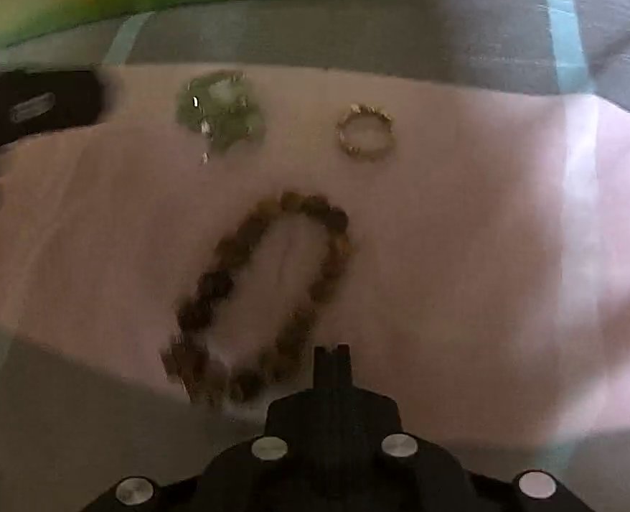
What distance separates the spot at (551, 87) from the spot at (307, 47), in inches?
Best guess: 4.0 in.
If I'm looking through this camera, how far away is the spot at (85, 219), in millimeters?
160 mm from the camera.
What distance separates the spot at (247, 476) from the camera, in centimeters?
I'd estimate 7.2 cm.
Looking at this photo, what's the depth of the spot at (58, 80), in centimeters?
The camera is 10.1 cm from the spot at (58, 80).
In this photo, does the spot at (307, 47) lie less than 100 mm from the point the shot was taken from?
nope
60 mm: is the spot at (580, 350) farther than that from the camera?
yep
